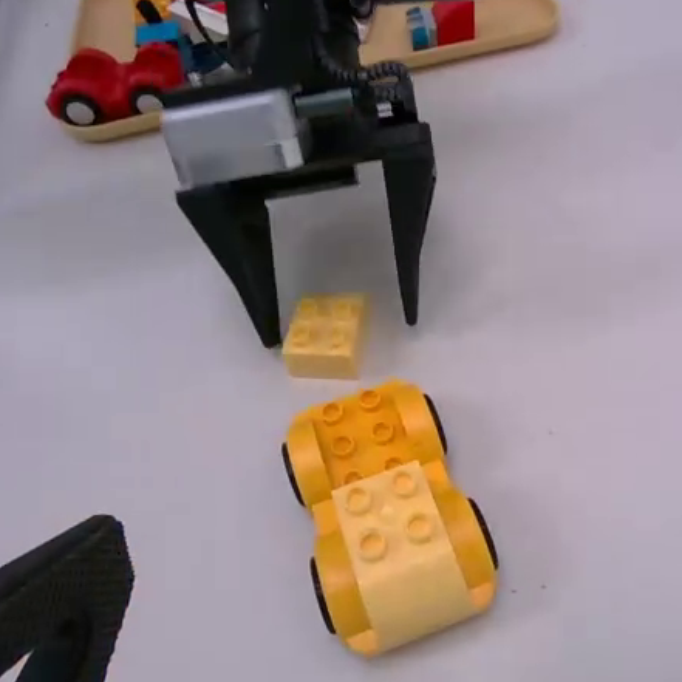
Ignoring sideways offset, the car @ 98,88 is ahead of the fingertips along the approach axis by 356 mm.
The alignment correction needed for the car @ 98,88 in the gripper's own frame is 212 mm to the left and 39 mm up.
